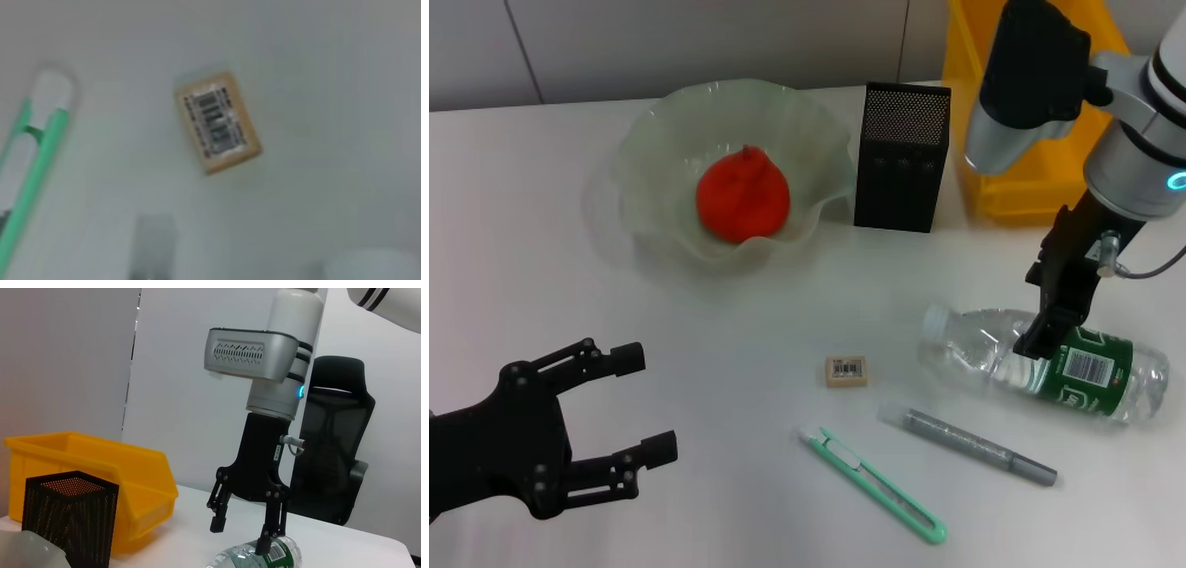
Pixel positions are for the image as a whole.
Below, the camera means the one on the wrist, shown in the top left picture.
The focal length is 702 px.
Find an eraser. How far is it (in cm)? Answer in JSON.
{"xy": [218, 125], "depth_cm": 24.4}
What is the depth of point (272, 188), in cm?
25.2
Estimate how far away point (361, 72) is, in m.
0.259
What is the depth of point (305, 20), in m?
0.262
